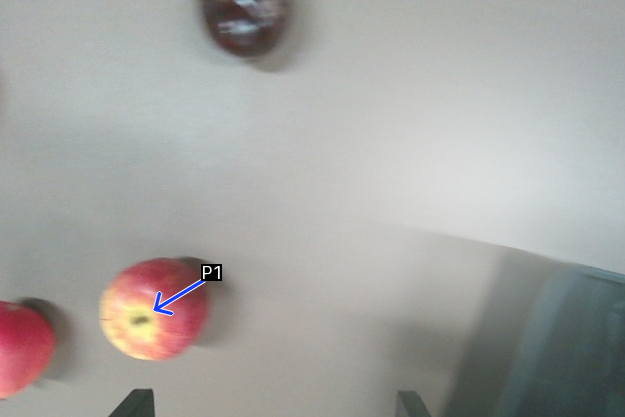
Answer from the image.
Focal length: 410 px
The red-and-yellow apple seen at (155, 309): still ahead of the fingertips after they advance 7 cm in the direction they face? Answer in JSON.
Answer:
{"result": true}
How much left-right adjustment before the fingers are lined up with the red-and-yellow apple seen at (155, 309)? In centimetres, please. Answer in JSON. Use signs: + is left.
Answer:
{"left_cm": 9}
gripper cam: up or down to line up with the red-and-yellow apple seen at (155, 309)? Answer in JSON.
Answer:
{"result": "up"}
